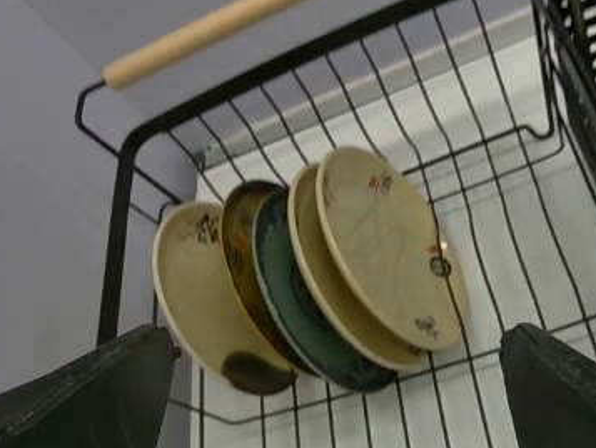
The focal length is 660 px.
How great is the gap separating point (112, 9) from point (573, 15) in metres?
0.397

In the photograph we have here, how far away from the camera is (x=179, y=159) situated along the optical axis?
693 millimetres

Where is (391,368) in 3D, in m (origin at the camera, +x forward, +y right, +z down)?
(0.392, 0.057, 0.088)

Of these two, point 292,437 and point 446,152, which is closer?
point 292,437

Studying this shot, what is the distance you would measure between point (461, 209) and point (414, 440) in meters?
0.183

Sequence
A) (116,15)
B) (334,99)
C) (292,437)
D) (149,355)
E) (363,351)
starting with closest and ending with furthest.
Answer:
(149,355) < (363,351) < (292,437) < (116,15) < (334,99)

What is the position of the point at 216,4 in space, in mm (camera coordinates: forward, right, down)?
(590, -70, -192)

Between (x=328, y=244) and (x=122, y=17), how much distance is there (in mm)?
341

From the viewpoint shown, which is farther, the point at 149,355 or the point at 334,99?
the point at 334,99

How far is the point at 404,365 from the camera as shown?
1.306 ft

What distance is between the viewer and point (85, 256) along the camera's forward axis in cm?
53.9

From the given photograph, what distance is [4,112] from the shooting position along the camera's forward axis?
51.6 centimetres

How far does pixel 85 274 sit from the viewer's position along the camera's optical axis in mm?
532

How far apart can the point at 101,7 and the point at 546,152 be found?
1.300ft

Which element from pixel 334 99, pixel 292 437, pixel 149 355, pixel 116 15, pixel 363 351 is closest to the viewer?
pixel 149 355

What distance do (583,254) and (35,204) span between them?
1.319ft

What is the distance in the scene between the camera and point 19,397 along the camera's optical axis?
0.331ft

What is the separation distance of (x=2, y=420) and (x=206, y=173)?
0.596 meters

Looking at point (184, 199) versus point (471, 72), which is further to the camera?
point (184, 199)

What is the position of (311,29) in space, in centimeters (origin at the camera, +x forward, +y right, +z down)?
(61.5, 1.4, -17.9)

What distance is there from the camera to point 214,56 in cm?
63.3

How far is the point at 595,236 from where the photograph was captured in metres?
0.440

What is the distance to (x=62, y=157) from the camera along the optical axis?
0.554 m
